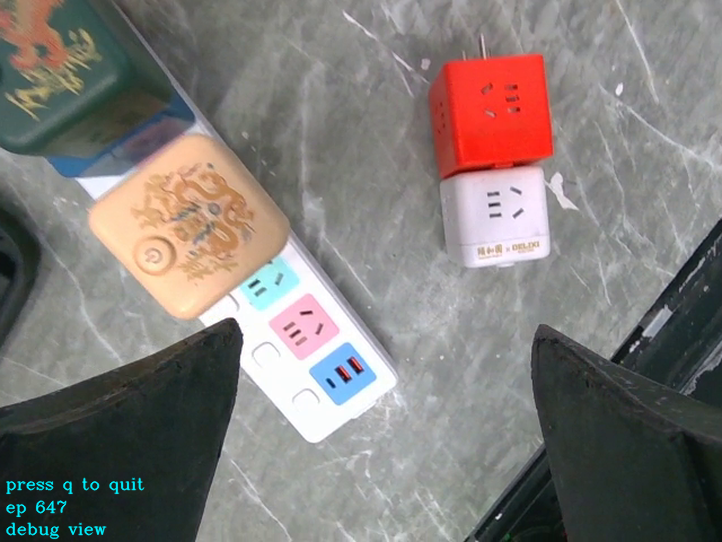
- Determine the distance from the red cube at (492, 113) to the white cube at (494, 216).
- 0.059 meters
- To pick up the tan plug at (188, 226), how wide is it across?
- 0.058 meters
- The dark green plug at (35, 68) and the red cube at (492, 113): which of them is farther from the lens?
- The red cube
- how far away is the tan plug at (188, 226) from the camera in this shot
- 0.184 meters
